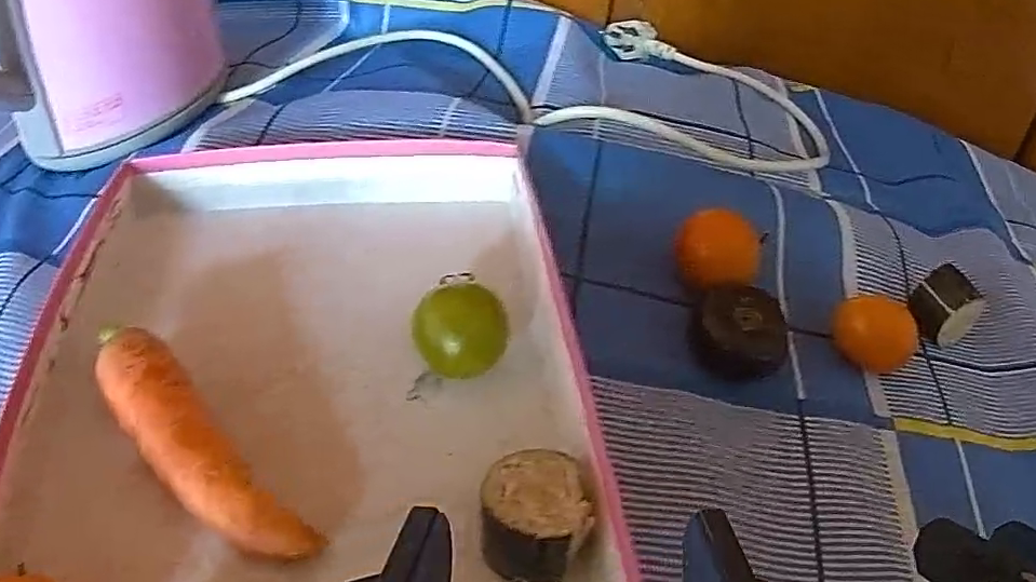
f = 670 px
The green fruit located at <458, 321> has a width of 3 cm.
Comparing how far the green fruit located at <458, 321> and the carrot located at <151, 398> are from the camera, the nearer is the carrot.
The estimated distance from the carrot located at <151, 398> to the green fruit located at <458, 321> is 10 cm.
